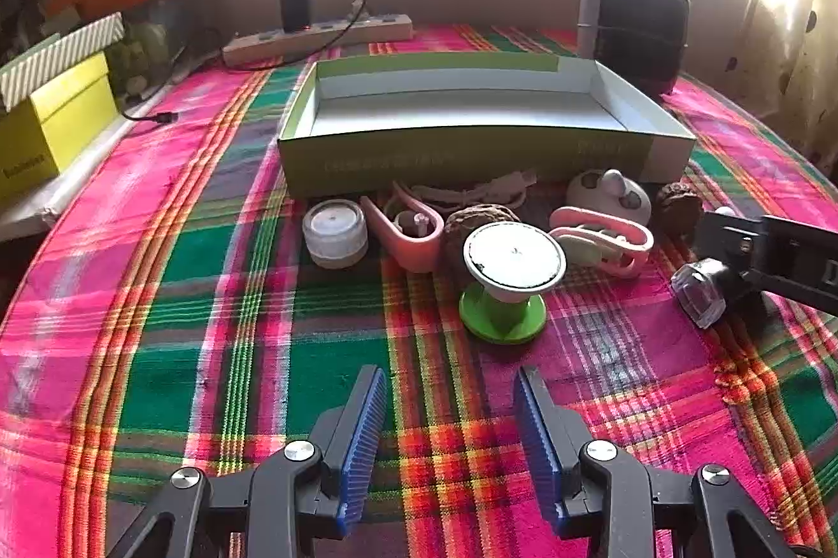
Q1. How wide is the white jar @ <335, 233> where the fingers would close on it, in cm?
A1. 3 centimeters

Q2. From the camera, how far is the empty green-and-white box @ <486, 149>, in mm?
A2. 185 millimeters

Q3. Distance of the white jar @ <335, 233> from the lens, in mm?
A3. 152 millimeters

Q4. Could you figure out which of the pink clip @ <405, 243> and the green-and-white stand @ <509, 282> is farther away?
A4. the pink clip

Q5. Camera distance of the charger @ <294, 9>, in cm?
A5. 39 centimeters

